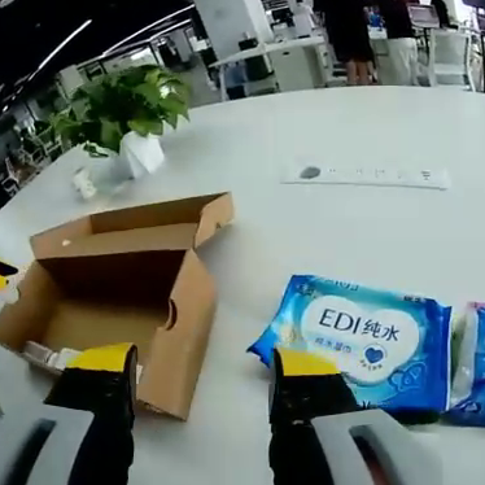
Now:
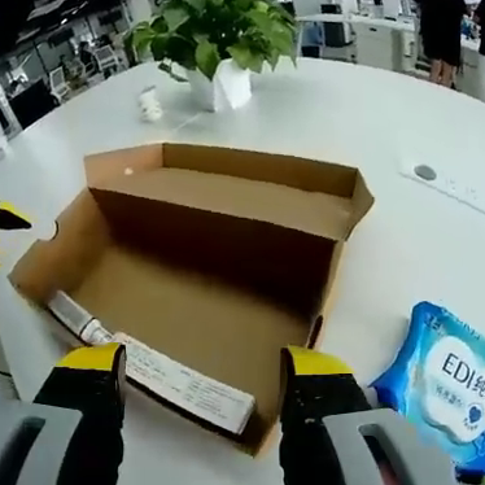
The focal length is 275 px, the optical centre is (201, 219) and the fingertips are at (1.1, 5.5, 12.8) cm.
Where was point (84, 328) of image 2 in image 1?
[48, 359]
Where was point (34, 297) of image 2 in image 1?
[12, 346]
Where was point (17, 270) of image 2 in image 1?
out of view
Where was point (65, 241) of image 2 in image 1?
[26, 302]
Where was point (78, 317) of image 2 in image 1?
[43, 352]
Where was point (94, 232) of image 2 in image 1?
[47, 292]
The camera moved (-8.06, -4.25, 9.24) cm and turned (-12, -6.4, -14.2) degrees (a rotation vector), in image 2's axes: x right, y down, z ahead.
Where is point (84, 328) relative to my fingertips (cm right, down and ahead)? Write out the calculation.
Same point in image 1: (48, 359)
Lens distortion: too large to triangulate
Depth by eye ≈ 24.3 cm
Right of the camera ≈ -11.7 cm
Down from the camera ≈ 10.9 cm
From the fingertips = (right, down, depth) - fingertips = (-11.7, 10.9, 24.3) - (1.1, 5.5, 12.8) = (-12.8, 5.4, 11.5) cm
Between the fingers? no
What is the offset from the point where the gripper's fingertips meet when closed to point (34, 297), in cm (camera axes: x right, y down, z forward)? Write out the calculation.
Same point in image 1: (12, 346)
Lens distortion: too large to triangulate
Depth by eye ≈ 27.1 cm
Right of the camera ≈ -19.7 cm
Down from the camera ≈ 9.1 cm
From the fingertips = (right, down, depth) - fingertips = (-19.7, 9.1, 27.1) - (1.1, 5.5, 12.8) = (-20.8, 3.6, 14.3) cm
Between the fingers? no
